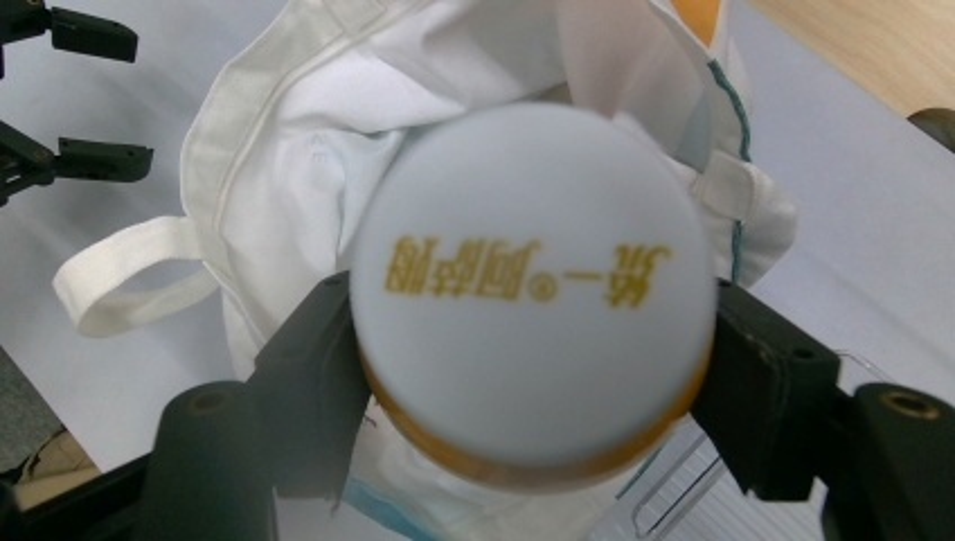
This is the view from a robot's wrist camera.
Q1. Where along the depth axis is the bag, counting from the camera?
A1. around 26.1 cm

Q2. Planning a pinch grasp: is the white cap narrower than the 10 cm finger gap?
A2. yep

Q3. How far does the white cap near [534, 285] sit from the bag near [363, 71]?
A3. around 22.8 cm

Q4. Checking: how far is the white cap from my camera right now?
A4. around 7.3 cm

